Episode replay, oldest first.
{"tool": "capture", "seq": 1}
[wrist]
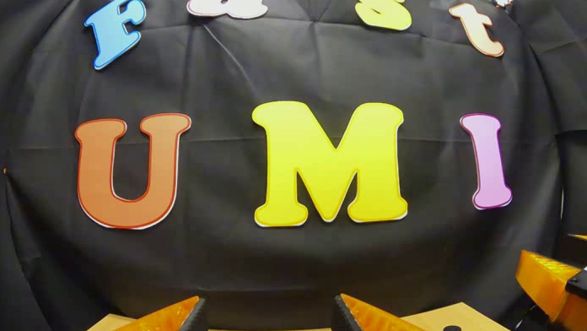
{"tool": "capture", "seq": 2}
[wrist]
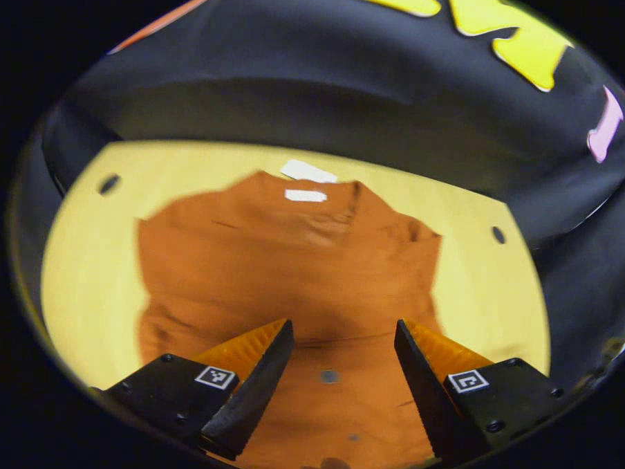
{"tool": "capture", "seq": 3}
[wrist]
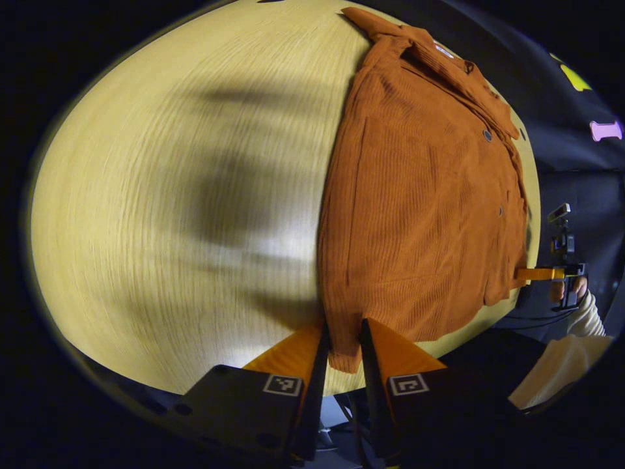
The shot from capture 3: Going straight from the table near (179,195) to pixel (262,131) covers 0.06m.
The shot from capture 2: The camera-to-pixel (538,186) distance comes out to 0.34m.
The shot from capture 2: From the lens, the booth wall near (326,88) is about 0.24m away.
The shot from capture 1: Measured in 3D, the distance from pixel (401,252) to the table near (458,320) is 0.30m.
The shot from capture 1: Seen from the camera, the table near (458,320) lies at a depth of 0.50m.
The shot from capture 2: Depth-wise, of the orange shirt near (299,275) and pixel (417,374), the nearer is pixel (417,374).
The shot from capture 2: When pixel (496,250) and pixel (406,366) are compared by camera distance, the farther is pixel (496,250).
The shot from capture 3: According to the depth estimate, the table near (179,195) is 0.09m from the camera.
